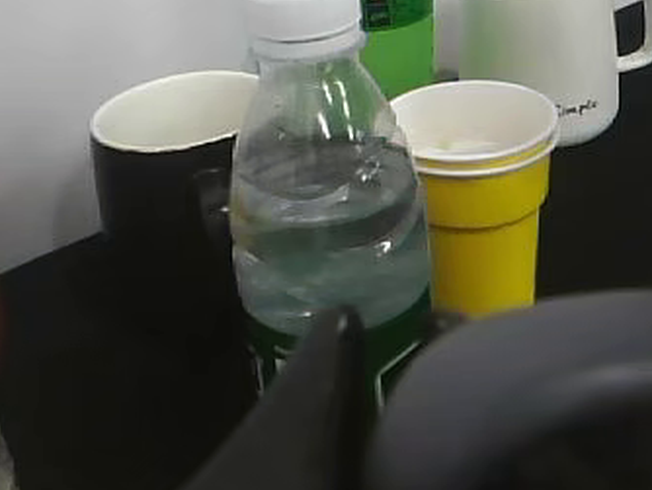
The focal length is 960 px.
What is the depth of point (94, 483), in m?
0.322
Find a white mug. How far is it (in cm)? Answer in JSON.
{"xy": [535, 18], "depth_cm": 50.4}
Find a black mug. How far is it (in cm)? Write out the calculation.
Location: (198, 116)
Edges: (154, 330), (176, 75)
Span in pixels = sqrt((176 - 154)^2 + (330 - 75)^2) = 256 px
Physical span: about 11.1 cm
Depth = focal length * physical span / span in pixels = 960 * 11.1 / 256 = 41.6 cm
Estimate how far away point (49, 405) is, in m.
0.361
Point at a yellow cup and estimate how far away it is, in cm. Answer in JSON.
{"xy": [479, 135], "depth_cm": 40.7}
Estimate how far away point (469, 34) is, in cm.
53.6
